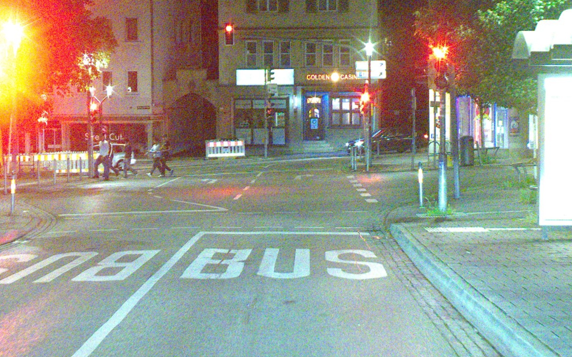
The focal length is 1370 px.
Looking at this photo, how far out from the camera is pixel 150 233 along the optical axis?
72.3 ft

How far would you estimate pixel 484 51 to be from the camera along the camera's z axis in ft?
70.1

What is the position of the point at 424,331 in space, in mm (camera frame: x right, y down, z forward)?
(1100, 1207, 10914)

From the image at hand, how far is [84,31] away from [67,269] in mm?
39266

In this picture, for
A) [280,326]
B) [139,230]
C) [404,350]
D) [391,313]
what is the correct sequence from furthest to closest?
[139,230], [391,313], [280,326], [404,350]

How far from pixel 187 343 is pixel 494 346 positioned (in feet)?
7.58

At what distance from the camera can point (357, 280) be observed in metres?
14.8

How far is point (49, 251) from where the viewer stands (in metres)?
18.9

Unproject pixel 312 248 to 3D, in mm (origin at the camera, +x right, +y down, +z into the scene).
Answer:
(363, 958, 18980)

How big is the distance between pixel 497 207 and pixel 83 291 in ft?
45.9

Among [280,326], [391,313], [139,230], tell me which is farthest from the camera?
[139,230]

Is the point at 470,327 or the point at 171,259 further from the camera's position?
the point at 171,259

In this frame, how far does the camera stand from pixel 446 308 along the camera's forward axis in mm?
12607

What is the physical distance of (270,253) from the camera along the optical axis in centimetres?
1789

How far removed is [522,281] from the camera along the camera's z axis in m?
13.2

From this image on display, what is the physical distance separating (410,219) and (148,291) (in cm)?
1150

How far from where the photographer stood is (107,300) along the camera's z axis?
512 inches

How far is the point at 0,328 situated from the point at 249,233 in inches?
424

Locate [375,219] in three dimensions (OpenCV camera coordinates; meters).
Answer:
(1.64, 0.75, 25.32)

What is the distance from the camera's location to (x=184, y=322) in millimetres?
11389

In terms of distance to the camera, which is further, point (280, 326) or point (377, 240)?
point (377, 240)

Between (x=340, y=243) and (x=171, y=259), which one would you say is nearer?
(x=171, y=259)

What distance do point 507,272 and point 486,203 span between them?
13863mm
